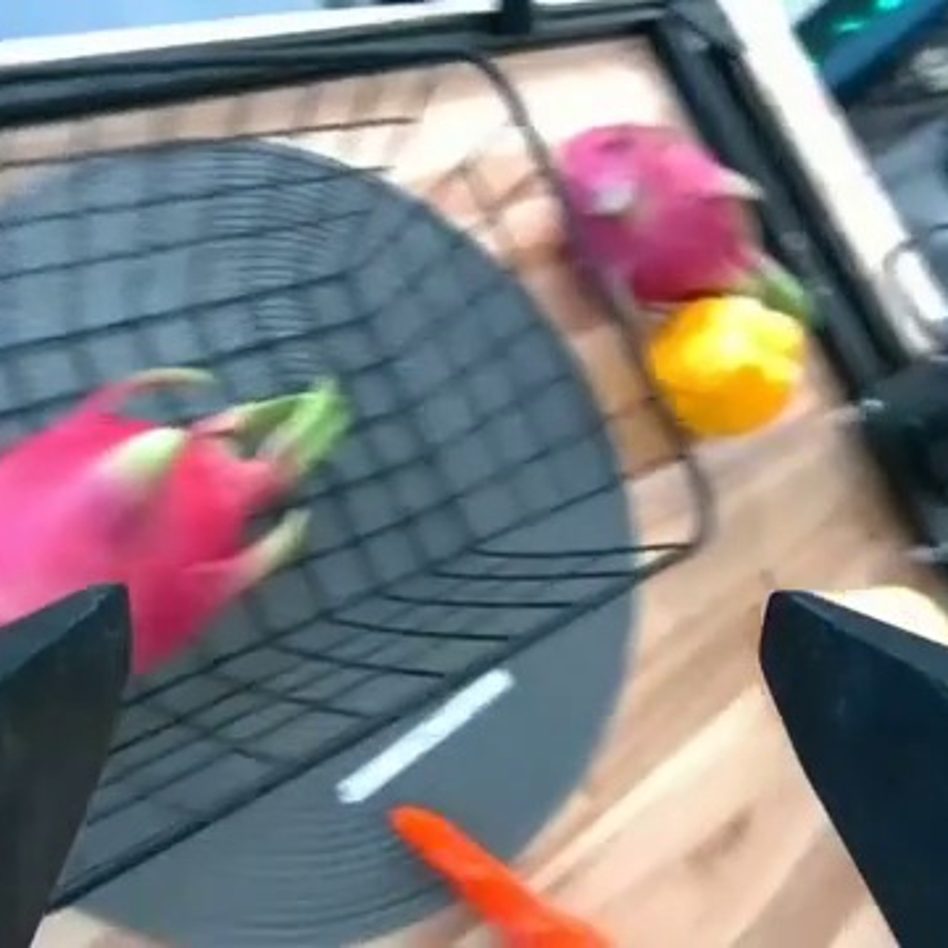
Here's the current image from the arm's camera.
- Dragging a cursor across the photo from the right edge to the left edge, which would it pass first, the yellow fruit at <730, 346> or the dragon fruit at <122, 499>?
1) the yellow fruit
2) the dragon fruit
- 1
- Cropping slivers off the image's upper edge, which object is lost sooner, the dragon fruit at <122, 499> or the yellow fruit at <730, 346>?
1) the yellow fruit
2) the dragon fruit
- 1
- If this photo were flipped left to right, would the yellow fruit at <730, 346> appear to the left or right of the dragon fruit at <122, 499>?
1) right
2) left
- 2
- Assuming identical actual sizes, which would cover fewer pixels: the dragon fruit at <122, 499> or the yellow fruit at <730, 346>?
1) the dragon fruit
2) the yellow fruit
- 2
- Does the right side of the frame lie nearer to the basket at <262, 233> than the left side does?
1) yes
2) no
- 2
